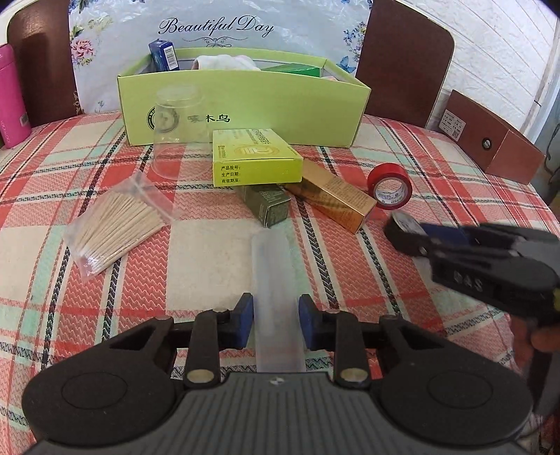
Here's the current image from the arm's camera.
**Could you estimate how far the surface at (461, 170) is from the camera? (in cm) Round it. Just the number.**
37

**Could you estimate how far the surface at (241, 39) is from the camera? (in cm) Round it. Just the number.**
31

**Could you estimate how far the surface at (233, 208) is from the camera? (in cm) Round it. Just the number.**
22

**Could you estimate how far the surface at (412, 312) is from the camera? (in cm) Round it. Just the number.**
18

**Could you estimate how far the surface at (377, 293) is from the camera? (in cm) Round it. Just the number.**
19

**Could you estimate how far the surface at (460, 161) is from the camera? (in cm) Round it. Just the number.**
39

